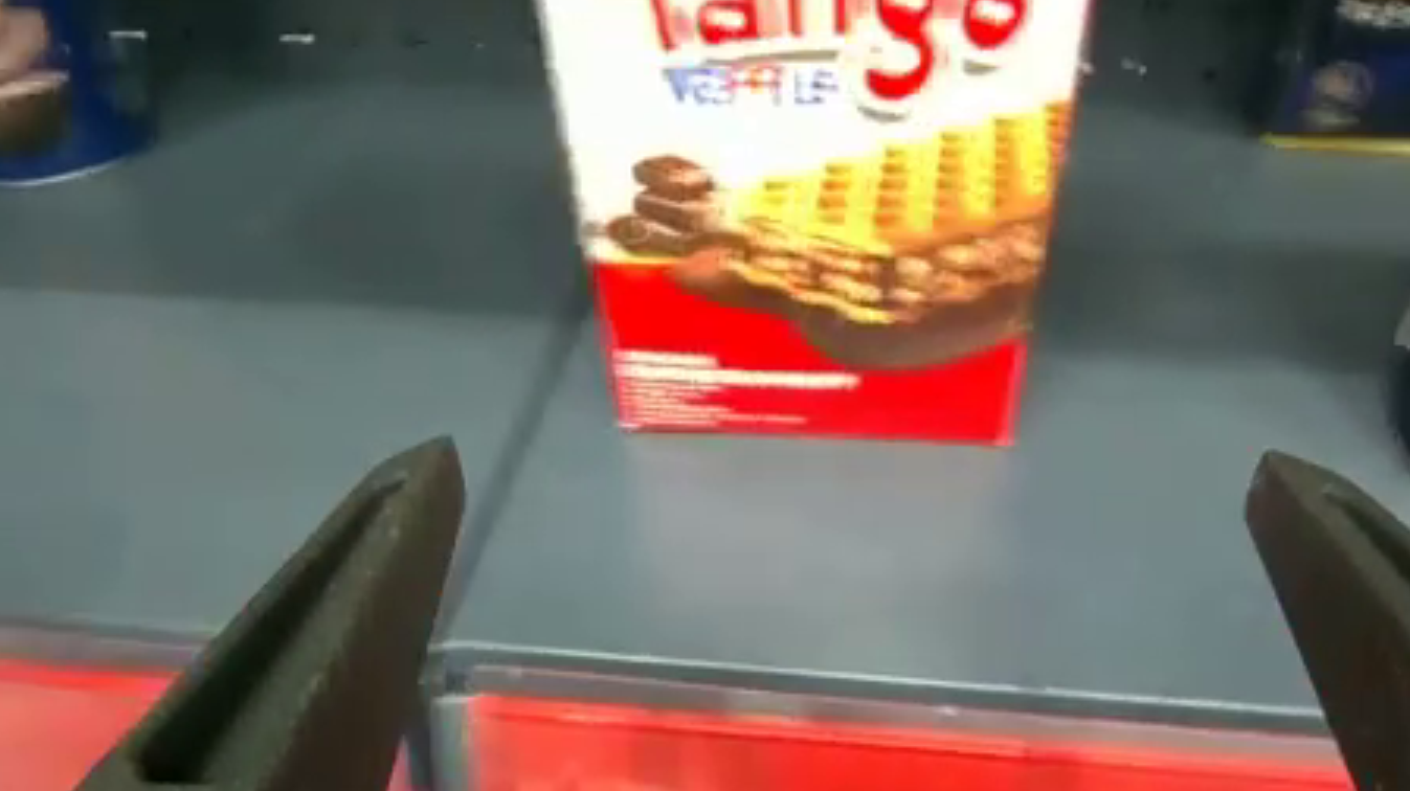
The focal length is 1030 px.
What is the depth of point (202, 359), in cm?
29.1
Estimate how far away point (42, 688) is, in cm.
22.3
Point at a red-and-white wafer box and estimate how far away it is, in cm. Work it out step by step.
Location: (811, 177)
Endpoints: (573, 194), (1056, 194)
Apparent size = 1056 − 573 = 483 px
True size ≈ 10.2 cm
Depth = focal length × true size ÷ apparent size = 1030 × 10.2 ÷ 483 = 21.8 cm
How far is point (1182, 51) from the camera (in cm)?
37.9
